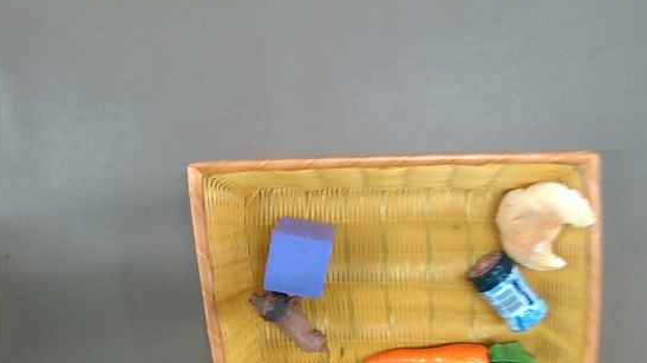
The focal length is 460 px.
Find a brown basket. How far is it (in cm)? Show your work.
Location: (412, 217)
Edges: (203, 298), (599, 286)
Size in pixels = sqrt((599 - 203)^2 + (298 - 286)^2) = 396 px
Physical size ≈ 39.9 cm
Depth = focal length * physical size / size in pixels = 460 * 39.9 / 396 = 46.3 cm
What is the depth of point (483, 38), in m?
0.469
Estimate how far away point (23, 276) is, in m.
0.526
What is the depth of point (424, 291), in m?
0.519
